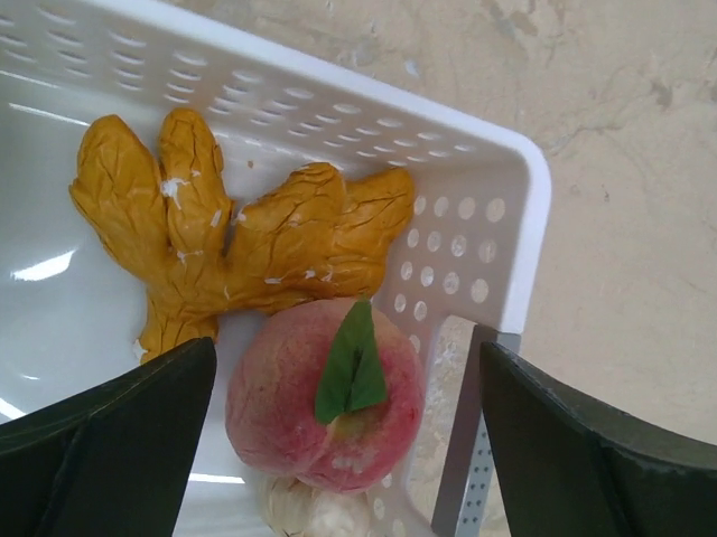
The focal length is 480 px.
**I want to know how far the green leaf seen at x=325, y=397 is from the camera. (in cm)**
approximately 14.8cm

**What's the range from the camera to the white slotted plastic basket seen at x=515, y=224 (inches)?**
approximately 6.4in

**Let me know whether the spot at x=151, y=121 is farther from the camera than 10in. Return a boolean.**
false

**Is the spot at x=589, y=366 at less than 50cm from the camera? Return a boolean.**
true

